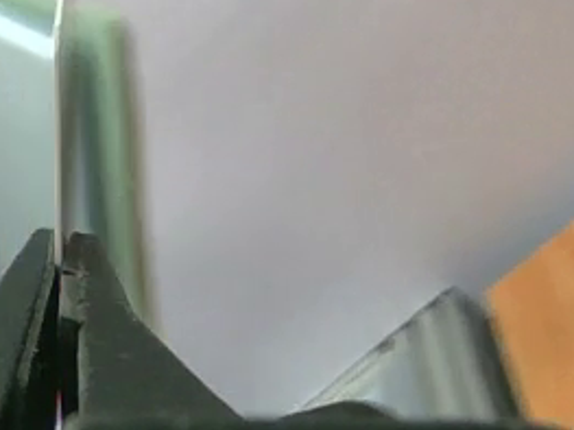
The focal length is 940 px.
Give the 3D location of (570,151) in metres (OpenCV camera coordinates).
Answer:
(0.217, -0.052, 0.791)

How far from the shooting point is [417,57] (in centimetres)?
75.8

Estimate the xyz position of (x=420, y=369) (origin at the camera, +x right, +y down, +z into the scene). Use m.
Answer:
(0.102, 0.123, 0.805)

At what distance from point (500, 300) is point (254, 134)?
23.2 cm

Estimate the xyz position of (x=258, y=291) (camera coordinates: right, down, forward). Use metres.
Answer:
(-0.029, 0.067, 0.857)

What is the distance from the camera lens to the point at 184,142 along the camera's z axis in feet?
2.599

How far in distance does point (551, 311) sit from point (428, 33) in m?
0.223

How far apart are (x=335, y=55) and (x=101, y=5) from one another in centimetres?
19.1

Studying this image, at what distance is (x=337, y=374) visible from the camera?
895 mm

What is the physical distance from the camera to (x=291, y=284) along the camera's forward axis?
85.4 centimetres

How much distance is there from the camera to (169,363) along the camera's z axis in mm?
93

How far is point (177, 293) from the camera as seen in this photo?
2.817 feet

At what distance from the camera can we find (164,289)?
856 mm

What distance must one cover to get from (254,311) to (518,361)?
241 mm

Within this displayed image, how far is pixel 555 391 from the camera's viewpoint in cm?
66.9

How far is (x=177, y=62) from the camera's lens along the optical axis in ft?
2.492
